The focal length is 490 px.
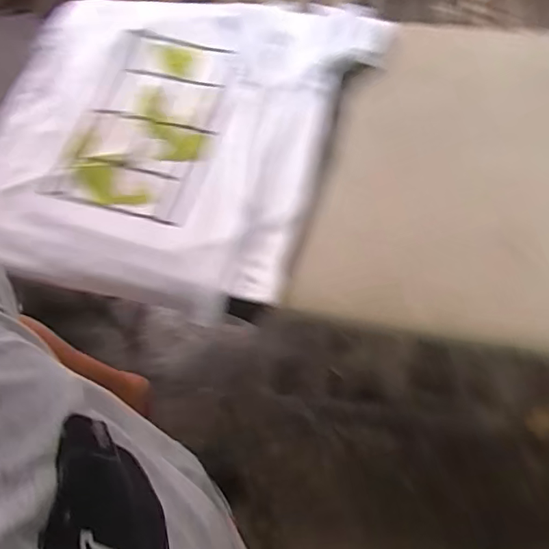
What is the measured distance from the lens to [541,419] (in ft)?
4.410

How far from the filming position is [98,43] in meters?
0.936

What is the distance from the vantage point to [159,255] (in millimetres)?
738

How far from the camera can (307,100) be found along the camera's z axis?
0.865 m

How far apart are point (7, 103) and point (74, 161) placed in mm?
215

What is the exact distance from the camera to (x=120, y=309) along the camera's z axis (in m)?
1.503

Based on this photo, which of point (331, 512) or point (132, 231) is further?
point (331, 512)

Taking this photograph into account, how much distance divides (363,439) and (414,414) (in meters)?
0.163

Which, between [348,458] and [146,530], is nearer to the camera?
[146,530]

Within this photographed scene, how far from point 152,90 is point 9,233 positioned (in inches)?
14.49

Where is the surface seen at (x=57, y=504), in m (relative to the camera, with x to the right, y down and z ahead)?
(-0.108, 0.114, 0.246)

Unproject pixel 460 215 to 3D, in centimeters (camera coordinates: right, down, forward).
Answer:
(28.3, -9.1, 74.8)

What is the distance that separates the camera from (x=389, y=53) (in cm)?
89.4

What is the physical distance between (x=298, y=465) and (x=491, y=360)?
2.016ft

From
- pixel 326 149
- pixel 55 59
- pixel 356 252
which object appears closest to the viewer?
pixel 356 252

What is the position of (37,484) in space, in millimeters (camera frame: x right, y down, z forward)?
(-114, 100, 237)

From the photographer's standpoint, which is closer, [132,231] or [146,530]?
[146,530]

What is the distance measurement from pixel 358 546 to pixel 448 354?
0.560 metres

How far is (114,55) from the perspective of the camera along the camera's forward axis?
91.5 centimetres

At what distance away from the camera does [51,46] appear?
36.40 inches

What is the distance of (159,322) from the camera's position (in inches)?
59.90

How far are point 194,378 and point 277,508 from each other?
41.4 cm

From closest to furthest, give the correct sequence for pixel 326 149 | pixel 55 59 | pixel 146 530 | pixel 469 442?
pixel 146 530, pixel 326 149, pixel 55 59, pixel 469 442
